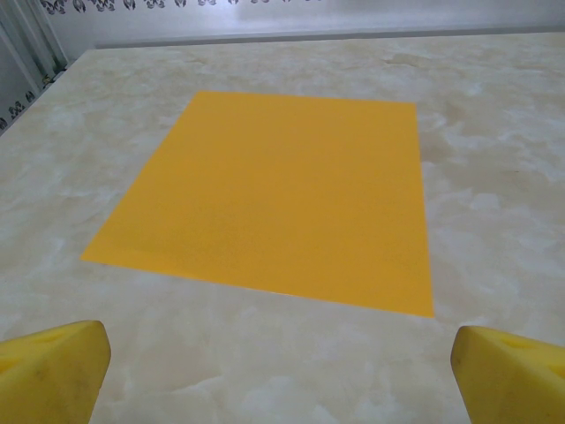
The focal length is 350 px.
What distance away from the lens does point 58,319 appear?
0.178 metres

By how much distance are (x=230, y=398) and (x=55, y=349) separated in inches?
3.66

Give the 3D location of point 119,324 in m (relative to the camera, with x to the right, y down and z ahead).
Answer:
(-0.079, 0.055, 0.174)

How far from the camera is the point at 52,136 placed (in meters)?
0.295

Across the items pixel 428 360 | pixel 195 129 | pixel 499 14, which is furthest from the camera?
pixel 499 14

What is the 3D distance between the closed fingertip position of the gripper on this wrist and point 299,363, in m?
0.071

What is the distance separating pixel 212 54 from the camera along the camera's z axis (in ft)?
1.265

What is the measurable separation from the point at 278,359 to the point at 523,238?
153 millimetres

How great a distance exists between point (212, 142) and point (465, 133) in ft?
0.637

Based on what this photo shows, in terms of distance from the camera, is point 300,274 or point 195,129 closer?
point 300,274

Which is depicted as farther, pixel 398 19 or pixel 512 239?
pixel 398 19

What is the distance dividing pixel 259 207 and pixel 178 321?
8.5 centimetres

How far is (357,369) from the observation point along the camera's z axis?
0.502 ft

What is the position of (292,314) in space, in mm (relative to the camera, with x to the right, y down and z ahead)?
(8, 50, 172)

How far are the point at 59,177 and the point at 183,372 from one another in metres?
0.185

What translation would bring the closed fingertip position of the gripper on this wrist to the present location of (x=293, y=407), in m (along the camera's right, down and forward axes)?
(0.006, 0.046, 0.050)

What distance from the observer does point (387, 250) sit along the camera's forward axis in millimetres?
194

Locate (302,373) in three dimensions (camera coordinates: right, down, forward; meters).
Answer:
(0.011, 0.070, 0.153)

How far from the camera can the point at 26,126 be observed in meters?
0.307

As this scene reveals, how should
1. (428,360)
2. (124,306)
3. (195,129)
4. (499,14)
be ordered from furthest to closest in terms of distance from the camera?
(499,14) → (195,129) → (124,306) → (428,360)

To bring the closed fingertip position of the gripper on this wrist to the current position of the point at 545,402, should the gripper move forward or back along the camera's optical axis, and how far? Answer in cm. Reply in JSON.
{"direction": "back", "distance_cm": 3.0}

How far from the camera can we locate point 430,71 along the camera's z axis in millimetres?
329

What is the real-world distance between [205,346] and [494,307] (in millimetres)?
142

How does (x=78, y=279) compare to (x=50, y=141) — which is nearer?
(x=78, y=279)

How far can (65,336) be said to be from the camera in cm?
8.1

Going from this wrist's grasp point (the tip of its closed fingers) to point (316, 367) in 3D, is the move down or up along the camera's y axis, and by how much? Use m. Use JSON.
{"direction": "down", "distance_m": 0.034}

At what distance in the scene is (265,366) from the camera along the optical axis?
156 millimetres
